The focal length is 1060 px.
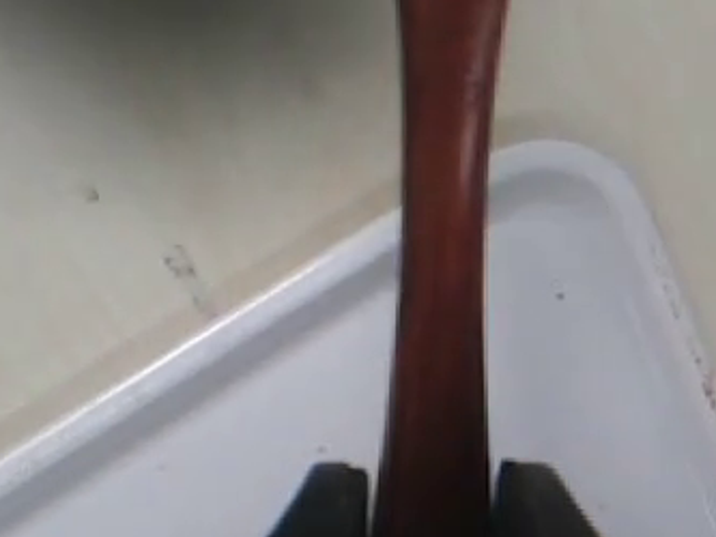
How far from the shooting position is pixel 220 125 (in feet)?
0.68

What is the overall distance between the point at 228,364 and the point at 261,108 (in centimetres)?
5.2

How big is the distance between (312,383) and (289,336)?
0.043 feet

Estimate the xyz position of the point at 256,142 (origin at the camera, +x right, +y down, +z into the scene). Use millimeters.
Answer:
(-20, -25, 210)

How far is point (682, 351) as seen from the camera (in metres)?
0.25

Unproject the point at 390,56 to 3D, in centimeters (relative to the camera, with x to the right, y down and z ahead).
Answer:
(0.7, -4.3, 21.2)

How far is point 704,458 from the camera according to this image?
0.874ft

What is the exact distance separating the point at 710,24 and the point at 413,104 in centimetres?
16.2

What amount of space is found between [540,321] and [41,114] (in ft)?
0.38

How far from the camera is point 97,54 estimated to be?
196 mm

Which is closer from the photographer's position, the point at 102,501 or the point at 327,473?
the point at 327,473

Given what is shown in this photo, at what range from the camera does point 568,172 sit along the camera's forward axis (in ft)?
0.73

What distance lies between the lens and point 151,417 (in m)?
0.22

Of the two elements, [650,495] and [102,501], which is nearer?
[102,501]

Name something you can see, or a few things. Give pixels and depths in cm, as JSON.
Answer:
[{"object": "handle", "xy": [448, 112], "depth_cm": 9.4}]

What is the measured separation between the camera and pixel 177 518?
227mm

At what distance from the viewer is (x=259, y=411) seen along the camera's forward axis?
0.23m

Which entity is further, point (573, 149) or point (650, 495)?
point (650, 495)
